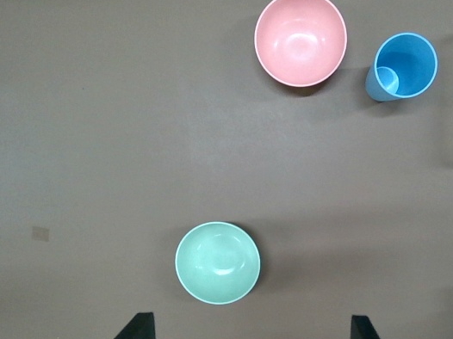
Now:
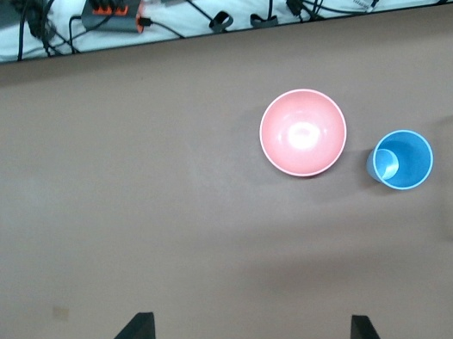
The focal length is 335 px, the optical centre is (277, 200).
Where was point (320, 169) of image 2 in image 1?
[319, 80]
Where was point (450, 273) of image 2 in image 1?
[446, 199]
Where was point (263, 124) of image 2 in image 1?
[258, 29]
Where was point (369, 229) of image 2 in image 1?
[366, 151]
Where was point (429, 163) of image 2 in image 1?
[433, 68]
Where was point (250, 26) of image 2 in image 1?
out of view
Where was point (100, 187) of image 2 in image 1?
[81, 99]
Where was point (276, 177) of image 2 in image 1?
[270, 93]
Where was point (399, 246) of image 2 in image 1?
[395, 170]
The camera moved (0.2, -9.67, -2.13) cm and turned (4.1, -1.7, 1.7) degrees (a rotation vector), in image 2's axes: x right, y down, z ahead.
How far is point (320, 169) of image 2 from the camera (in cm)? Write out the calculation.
In image 1: (319, 80)
Lens distortion: small
Corrected for the turn = (319, 80) rotated by (-4.1, 1.7, -1.7) degrees = (325, 105)
Shift in y = 105 - 169 = -64 px
Pixels from centre = 105 - 200 = -95 px
Depth = (focal length * move down - pixels from centre * move ahead) / shift = (335 * (-9.67) - (-95) * (-2.13)) / (-64) = (-3239.45 - 202.35) / (-64) = -3441.8 / (-64) = 53.8 cm
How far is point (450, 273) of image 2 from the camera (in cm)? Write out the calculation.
In image 1: (446, 199)
Lens distortion: small
Corrected for the turn = (446, 199) rotated by (-4.1, 1.7, -1.7) degrees = (459, 218)
Shift in y = 218 - 273 = -55 px
Pixels from centre = 218 - 200 = 18 px
Depth = (focal length * move down - pixels from centre * move ahead) / shift = (335 * (-9.67) - 18 * (-2.13)) / (-55) = (-3239.45 - (-38.34)) / (-55) = -3201.11 / (-55) = 58.2 cm
